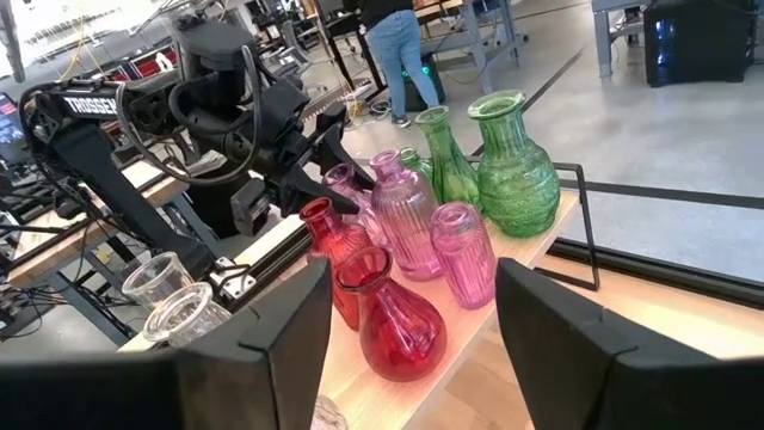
At what distance from the camera does the wide round lip at <494, 105> appear? Measure in mm.

336 mm

What's your best estimate of how long the pink vase at <460, 234> is? Measure in mm.

92 mm

Work out how far the pink vase at <460, 234> is from the camera's viewpoint. Measure in mm.

310 mm

Give me the depth of the red vase at <401, 321>. Measure in mm.

284 mm

